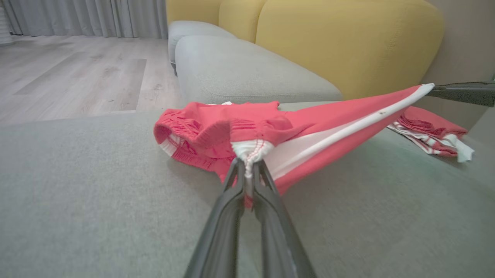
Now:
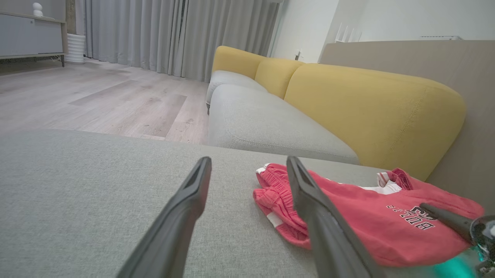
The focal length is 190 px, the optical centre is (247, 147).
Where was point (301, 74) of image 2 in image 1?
[270, 9]
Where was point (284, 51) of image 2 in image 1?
out of view
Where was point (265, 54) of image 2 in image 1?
out of view
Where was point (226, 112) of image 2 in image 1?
[197, 68]
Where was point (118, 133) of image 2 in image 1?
[82, 116]
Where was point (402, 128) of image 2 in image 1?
[384, 54]
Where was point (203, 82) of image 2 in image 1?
[161, 38]
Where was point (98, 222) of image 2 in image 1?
[86, 221]
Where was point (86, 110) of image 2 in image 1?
[36, 98]
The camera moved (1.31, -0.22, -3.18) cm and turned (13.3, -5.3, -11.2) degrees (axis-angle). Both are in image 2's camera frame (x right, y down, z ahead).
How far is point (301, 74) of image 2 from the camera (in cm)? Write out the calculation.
In image 1: (270, 9)
Lens distortion: small
With the camera's turn undone = (270, 9) rotated by (-13.3, 5.3, 11.2) degrees = (304, 73)
Parallax in x = 304 − 301 = 3 px, too small to triangulate
Depth ≈ 144.8 cm
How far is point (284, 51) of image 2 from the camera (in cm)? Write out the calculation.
In image 1: out of view, so can't triangulate
Depth ≈ 262.8 cm
